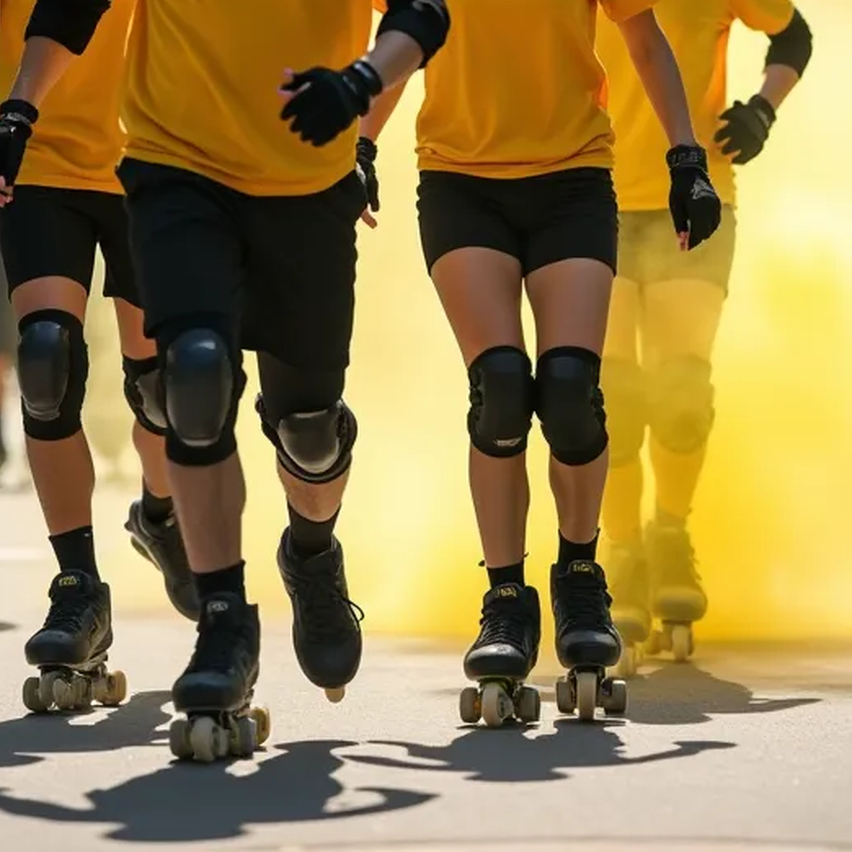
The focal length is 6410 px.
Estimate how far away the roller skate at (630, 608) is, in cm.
1556.2
